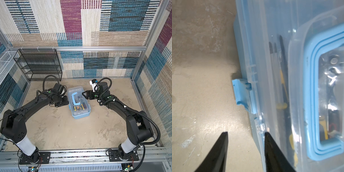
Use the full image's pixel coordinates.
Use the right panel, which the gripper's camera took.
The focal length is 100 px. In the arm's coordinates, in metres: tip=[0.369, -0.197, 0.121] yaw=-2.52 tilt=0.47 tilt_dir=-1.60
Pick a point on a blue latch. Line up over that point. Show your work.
Blue latch: pixel (241, 92)
Spot straight below the gripper: (229, 104)
Error right in the image ≈ 0.020 m
Error up in the image ≈ 0.026 m
Image right, in the arm's axes = (cos(yaw), sin(yaw)) = (cos(-2.52), sin(-2.52)) = (-0.813, -0.582)
Image up, in the arm's axes = (-sin(yaw), cos(yaw)) = (0.582, -0.813)
Move = error right × image right + error up × image up = 0.020 × (-0.813, -0.582) + 0.026 × (0.582, -0.813) = (-0.001, -0.033) m
New position = tip + move = (0.369, -0.197) + (-0.001, -0.033) = (0.368, -0.230) m
Length of the move = √((-0.001)² + (-0.033)²) = 0.033 m
Lined up before the move (within 0.02 m)? 0.033 ≥ 0.02, so no
